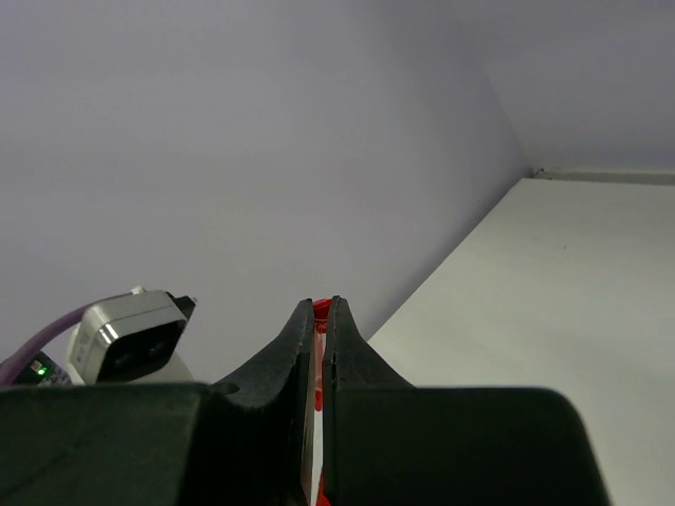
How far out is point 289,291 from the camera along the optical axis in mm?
633

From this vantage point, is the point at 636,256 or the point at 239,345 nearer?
the point at 636,256

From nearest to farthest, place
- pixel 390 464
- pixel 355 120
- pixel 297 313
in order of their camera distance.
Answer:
pixel 390 464, pixel 297 313, pixel 355 120

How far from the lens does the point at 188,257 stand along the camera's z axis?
1.846 feet

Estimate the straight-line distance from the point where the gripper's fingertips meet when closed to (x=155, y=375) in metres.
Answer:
0.13

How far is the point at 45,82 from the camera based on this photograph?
18.06 inches

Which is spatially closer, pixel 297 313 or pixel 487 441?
pixel 487 441

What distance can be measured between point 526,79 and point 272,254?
47.6 centimetres

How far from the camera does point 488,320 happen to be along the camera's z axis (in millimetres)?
559

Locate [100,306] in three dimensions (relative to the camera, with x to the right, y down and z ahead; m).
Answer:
(-0.112, 0.024, 0.195)

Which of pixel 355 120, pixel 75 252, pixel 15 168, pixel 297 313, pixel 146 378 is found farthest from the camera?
pixel 355 120

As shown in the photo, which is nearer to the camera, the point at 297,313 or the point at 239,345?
the point at 297,313

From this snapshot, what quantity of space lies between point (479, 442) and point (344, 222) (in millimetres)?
617

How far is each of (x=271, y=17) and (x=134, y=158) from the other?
255mm

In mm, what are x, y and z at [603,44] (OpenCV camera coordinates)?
(332, -266, 518)

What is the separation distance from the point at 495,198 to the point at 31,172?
694 mm

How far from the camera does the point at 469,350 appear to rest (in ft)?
1.78

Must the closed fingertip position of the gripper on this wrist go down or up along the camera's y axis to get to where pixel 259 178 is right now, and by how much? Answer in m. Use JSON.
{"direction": "up", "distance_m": 0.127}

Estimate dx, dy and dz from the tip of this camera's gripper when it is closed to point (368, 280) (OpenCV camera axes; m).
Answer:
(0.052, 0.022, 0.534)

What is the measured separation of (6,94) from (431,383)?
59.6cm

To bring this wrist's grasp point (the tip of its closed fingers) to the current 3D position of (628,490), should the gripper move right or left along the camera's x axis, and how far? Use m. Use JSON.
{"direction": "right", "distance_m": 0.242}

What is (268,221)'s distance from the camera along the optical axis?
59.8cm

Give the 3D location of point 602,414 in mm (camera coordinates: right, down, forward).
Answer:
(249, 151, 390)

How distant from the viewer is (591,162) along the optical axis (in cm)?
66.5

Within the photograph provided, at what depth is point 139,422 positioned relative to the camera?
3.2 centimetres

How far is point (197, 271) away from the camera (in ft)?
1.87

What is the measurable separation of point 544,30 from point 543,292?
1.171 feet
